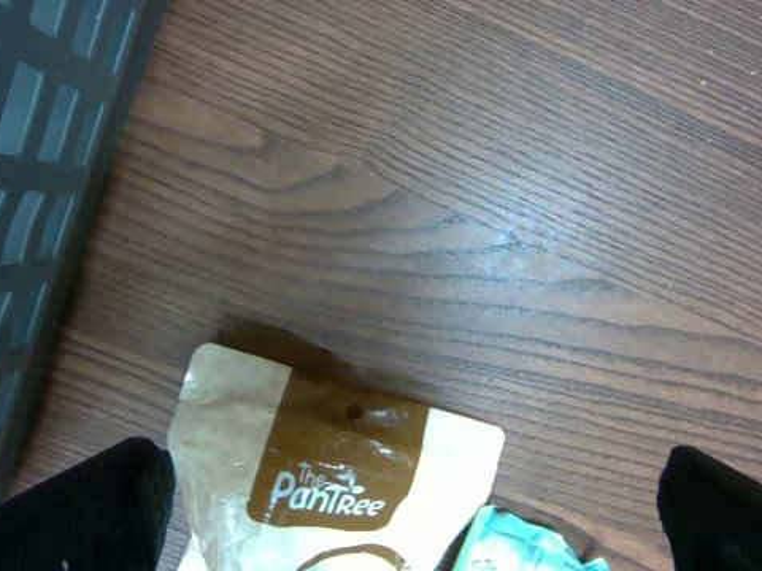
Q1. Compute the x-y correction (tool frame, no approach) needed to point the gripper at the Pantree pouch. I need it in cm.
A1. Left by 3.2 cm, down by 10.3 cm

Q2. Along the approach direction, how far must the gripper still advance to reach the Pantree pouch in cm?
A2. 9.7 cm

